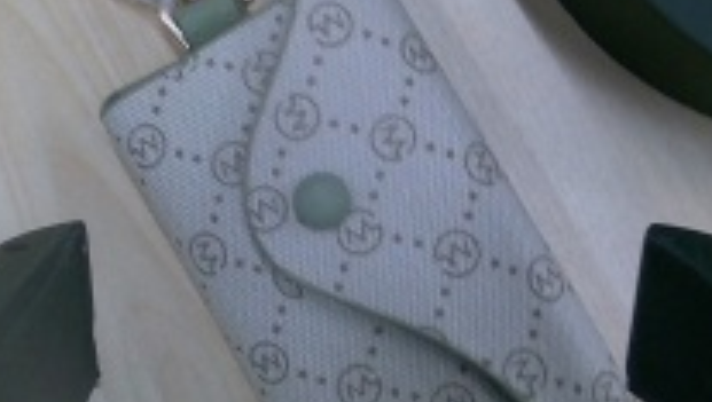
Question: How far is the surface at (146, 56) from me, looking through this camera?
Answer: 6.5 inches

Question: what is distance of the surface at (386, 156) to the camera
Answer: 5.5 inches

Question: What's the as-the-crow-flies distance from the surface at (517, 67) to the surface at (386, 156)?
Answer: 1.7 inches

Question: Quick one: depth of the surface at (459, 293)?
Answer: 5.4 inches

Question: Say how far the surface at (311, 228) is from the surface at (459, 293).
Answer: 1.1 inches

